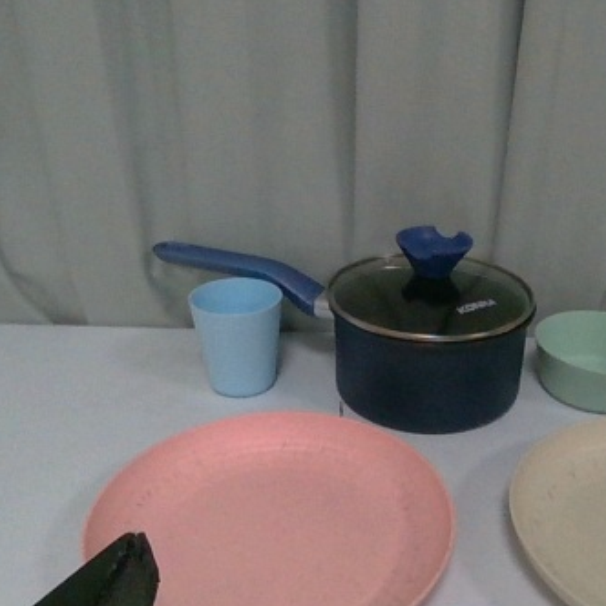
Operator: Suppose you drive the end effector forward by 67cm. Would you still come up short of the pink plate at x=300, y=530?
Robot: No
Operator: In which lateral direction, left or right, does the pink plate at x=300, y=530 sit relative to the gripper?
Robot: Left
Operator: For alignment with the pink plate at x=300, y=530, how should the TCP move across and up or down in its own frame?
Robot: Left by 5.4cm, then down by 25.3cm
